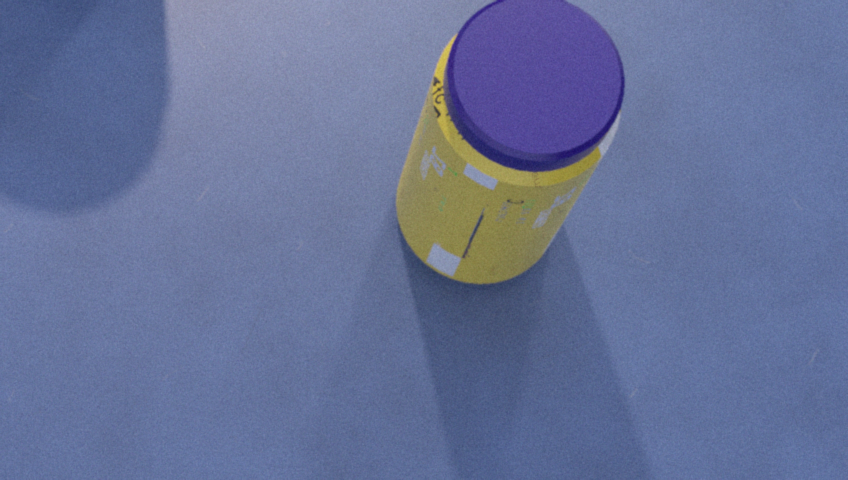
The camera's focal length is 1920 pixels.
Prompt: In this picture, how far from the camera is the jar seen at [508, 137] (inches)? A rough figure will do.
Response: about 26 in

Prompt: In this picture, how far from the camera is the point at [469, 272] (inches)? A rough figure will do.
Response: about 30 in

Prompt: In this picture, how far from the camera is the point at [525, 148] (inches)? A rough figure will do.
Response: about 26 in

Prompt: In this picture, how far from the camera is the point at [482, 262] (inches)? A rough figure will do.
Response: about 30 in

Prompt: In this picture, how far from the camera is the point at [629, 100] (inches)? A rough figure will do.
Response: about 32 in

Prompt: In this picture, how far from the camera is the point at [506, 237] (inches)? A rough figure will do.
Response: about 28 in

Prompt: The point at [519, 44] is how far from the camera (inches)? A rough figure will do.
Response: about 26 in

